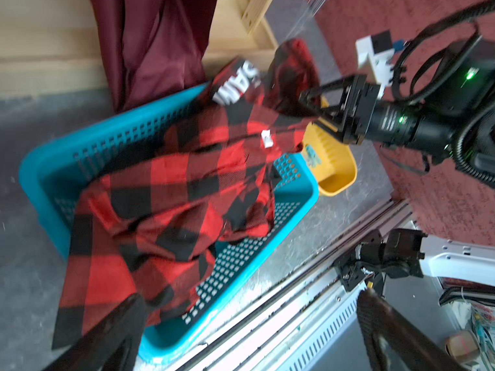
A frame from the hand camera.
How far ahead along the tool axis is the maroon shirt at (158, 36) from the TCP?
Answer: 10.7 inches
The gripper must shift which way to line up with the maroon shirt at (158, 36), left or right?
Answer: left
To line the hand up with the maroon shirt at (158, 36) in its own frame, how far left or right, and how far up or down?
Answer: 4.8 inches to the left, 4.5 inches up
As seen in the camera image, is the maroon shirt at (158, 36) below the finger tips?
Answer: no
